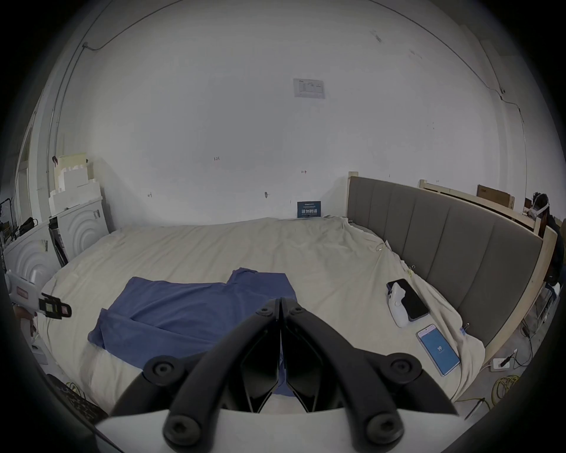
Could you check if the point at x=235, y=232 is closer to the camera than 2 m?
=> Yep.
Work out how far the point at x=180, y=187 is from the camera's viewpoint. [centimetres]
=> About 108.7 cm.
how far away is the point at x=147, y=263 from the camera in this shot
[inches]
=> It's about 23.4 in away.
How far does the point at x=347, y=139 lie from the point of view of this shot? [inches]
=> That's 41.5 in.
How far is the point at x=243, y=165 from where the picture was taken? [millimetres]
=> Roughly 1080 mm from the viewpoint.
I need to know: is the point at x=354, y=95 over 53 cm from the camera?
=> Yep.
